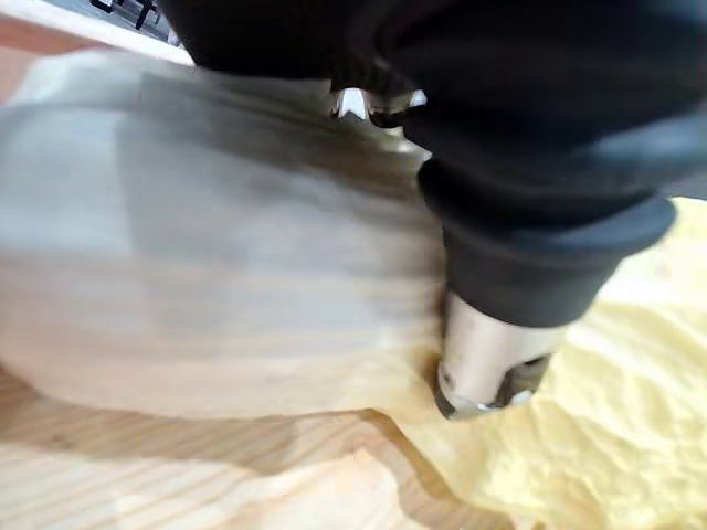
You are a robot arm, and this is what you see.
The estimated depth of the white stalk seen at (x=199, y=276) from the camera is 69 millimetres.
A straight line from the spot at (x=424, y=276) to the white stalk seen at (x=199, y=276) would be 52 millimetres long.
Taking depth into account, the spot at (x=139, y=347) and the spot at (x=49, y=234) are 27 millimetres apart.
